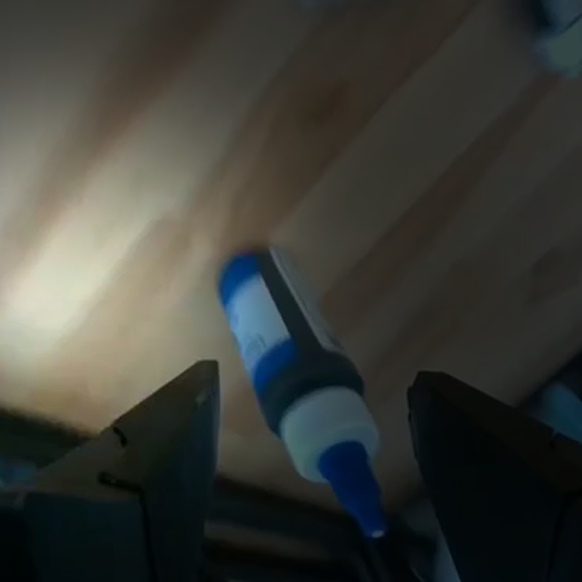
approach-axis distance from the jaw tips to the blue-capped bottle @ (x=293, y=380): 0.057 m
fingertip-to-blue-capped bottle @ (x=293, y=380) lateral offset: left by 0.003 m
